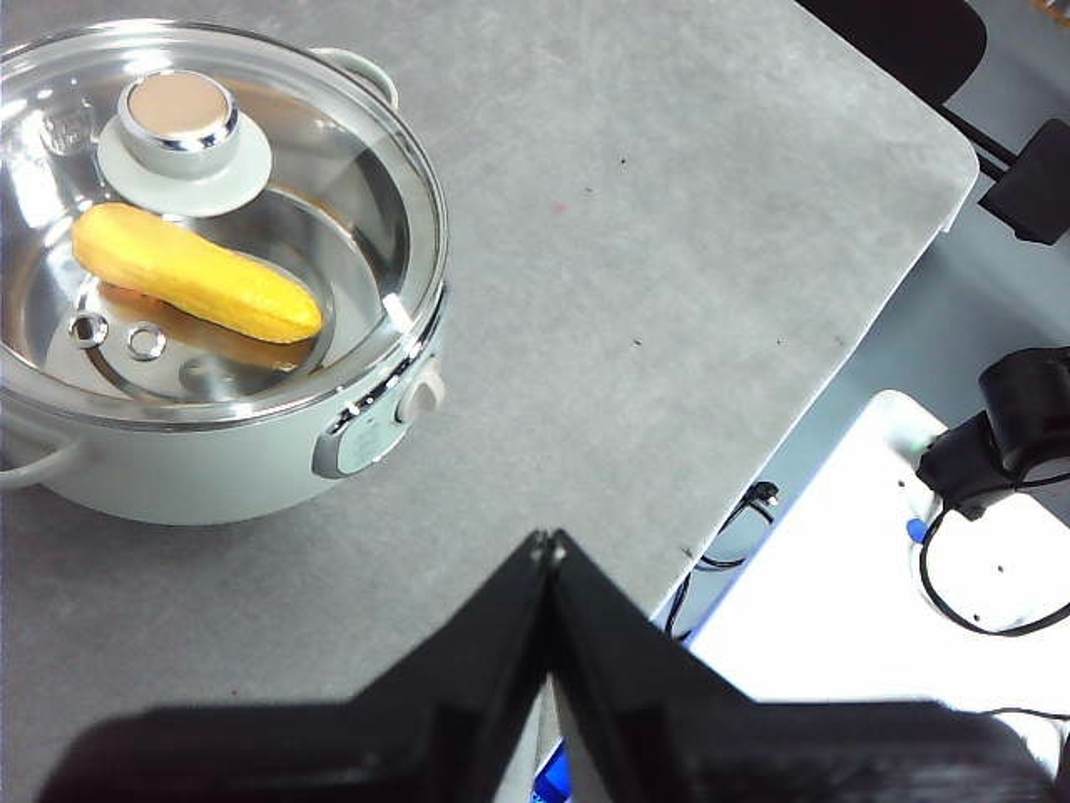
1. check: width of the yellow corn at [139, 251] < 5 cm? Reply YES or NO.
YES
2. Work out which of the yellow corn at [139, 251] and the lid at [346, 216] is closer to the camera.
the yellow corn
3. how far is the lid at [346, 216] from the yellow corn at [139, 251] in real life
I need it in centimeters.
12.0 cm
